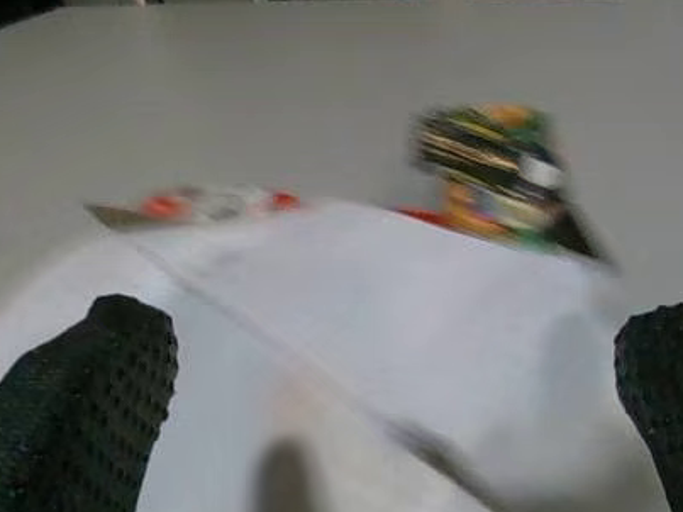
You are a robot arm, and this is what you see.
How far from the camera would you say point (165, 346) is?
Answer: 9.9 centimeters
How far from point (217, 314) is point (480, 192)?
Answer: 15.2 centimeters
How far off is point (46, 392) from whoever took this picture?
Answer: 7.0 centimeters
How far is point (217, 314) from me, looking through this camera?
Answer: 16.3 centimeters
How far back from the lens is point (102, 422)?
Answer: 7.5 centimeters
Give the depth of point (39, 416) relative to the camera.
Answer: 6.7 centimeters
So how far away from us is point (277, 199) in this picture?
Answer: 33.8 centimeters
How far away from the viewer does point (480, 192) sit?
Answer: 28.1 centimeters
